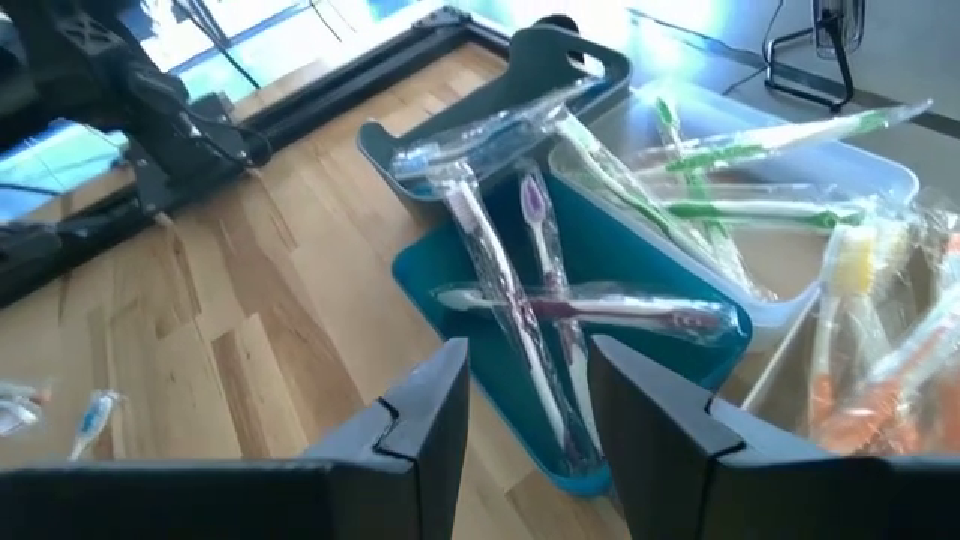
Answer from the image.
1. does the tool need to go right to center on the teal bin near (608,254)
Yes.
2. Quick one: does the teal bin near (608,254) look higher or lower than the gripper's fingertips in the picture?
The teal bin near (608,254) is higher in the picture.
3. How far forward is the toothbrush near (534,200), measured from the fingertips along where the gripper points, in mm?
213 mm or so.
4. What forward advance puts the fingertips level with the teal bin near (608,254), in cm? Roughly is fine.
I'd say 19 cm.
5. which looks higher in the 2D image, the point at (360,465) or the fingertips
In the 2D image, the fingertips appear higher than the point at (360,465).
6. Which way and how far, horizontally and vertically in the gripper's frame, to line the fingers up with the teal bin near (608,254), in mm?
Move 62 mm to the right and 40 mm down.
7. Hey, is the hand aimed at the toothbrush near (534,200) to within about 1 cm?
No.
